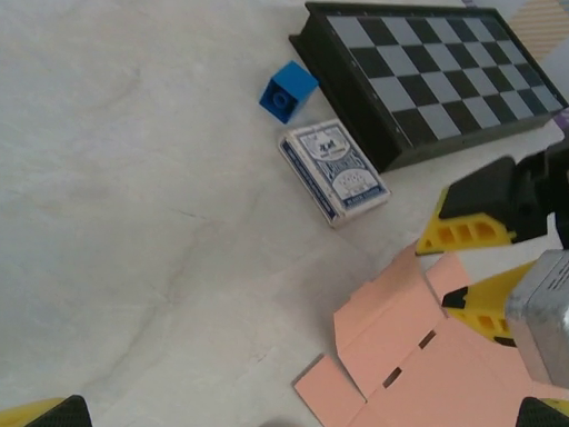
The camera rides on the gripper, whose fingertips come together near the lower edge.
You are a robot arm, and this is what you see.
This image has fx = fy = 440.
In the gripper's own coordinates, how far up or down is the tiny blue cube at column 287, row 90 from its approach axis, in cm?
3.7 centimetres up
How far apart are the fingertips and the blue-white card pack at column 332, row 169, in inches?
Around 11.8 inches
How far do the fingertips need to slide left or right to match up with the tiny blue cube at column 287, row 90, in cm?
1.0 centimetres to the left
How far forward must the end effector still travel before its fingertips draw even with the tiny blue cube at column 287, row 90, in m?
Around 0.329 metres
